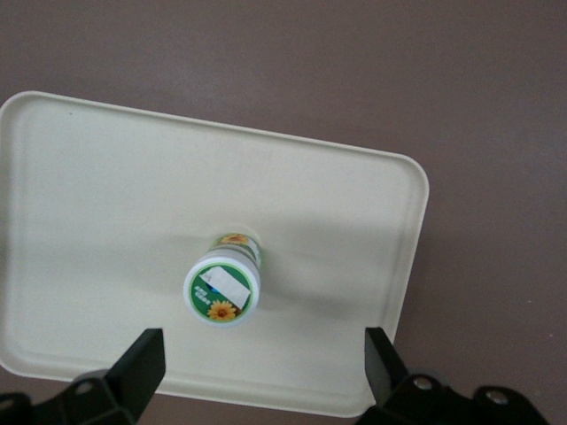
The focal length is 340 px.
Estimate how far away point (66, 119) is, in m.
0.300
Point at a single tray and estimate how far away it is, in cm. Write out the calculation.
Pixel: (80, 177)
Edge pixels: (172, 395), (219, 124)
Size in the image = √((219 - 172)² + (395 - 124)²) = 275 px
Actual size ≈ 27.2 cm
Depth = focal length · actual size / size in the image = 340 · 27.2 / 275 = 33.6 cm
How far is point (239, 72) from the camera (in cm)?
29.9
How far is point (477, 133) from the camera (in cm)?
31.5
